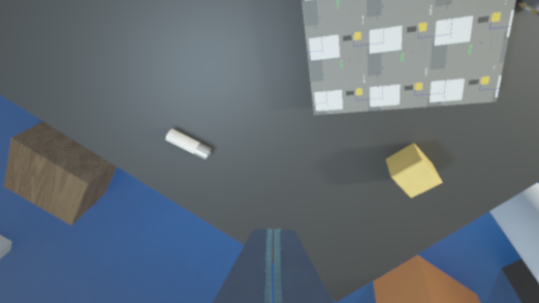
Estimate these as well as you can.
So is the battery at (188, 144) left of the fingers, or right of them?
Aligning the TCP with the battery at (188, 144) requires a shift to the left.
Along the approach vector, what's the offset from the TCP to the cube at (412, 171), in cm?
Looking down the gripper's axis, the fingertips are behind the cube at (412, 171) by 20.7 centimeters.
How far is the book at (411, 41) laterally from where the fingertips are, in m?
In the left-right direction, the book at (411, 41) is displaced from the claw by 0.138 meters right.
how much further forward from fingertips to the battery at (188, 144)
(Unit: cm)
The forward distance from the fingertips along the gripper's pointing direction to the battery at (188, 144) is 28.1 centimeters.
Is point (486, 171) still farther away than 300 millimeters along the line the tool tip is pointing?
no
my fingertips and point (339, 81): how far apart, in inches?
The distance from the fingertips to point (339, 81) is 9.2 inches.
